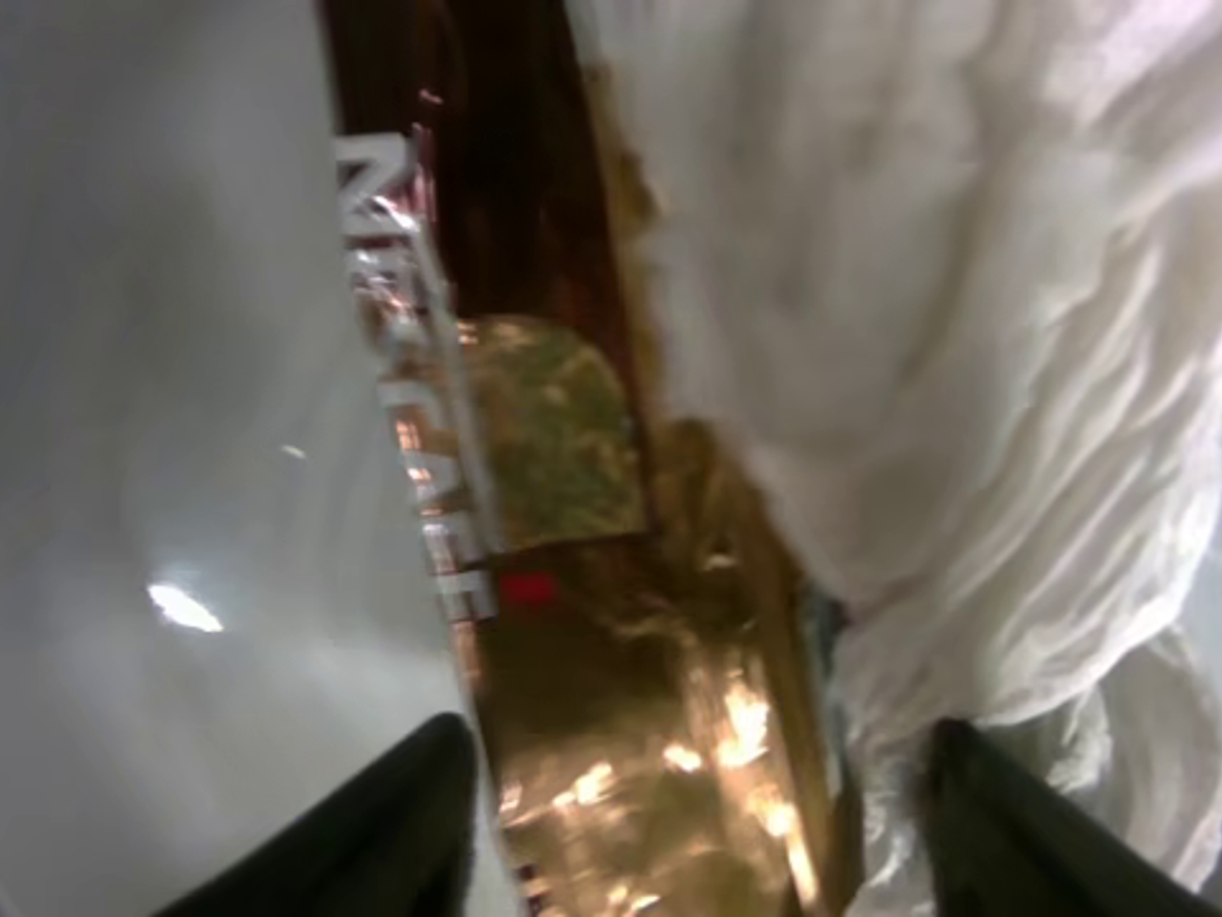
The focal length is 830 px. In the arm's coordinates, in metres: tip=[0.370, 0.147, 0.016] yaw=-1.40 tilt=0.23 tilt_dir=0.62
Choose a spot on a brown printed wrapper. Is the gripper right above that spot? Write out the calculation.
Brown printed wrapper: at (614, 574)
Going straight down, the gripper lands at: (693, 759)
Gap right in the picture ≈ -0.007 m
Gap up in the picture ≈ 0.025 m
Picture right, in the arm's axes = (cos(yaw), sin(yaw)) = (cos(-1.40), sin(-1.40)) = (0.170, -0.985)
Picture up, in the arm's axes = (-sin(yaw), cos(yaw)) = (0.985, 0.170)
Move = gap right × picture right + gap up × picture up = -0.007 × (0.170, -0.985) + 0.025 × (0.985, 0.170) = (0.023, 0.011) m
Goal = tip + move = (0.370, 0.147) + (0.023, 0.011) = (0.393, 0.158) m
Length of the move = √(0.023² + 0.011²) = 0.025 m
Lined up (within 0.02 m)? 0.025 ≥ 0.02, so no
